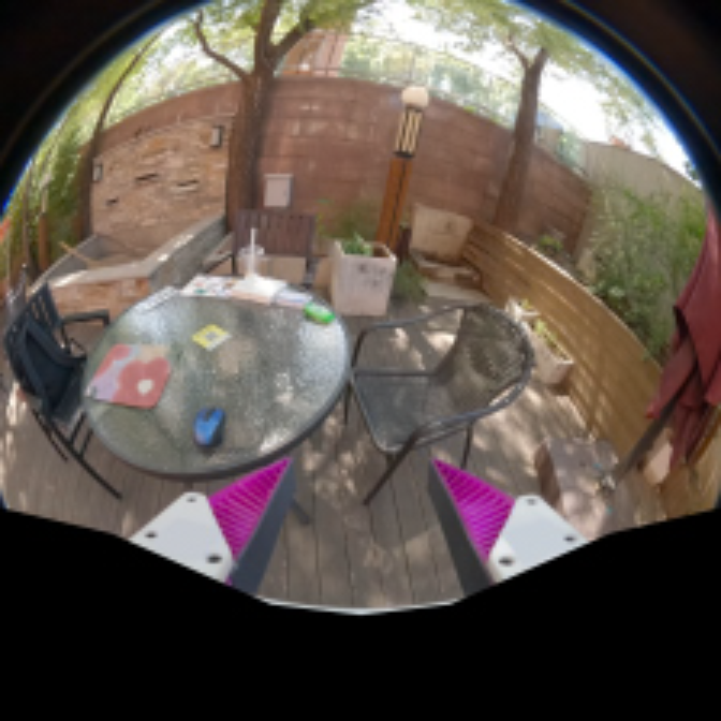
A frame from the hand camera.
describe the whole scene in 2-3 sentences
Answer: A sunny wooden deck holds a round glass-topped table with a few small items on it and dark chairs around it. Behind it are a reddish-brown wall, trees, a lamp post and pale planters, with a low wooden fence on the right. Two gripper fingers with magenta inner faces show at the bottom.
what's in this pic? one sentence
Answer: A fisheye view of an outdoor patio with a round glass-topped table, some chairs and a two-fingered gripper at the bottom edge.
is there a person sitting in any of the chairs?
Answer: No, the chairs are empty.
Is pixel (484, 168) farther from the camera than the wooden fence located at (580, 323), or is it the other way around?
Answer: pixel (484, 168)
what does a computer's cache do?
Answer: It keeps recently or frequently used data somewhere fast so it can be fetched again quickly.
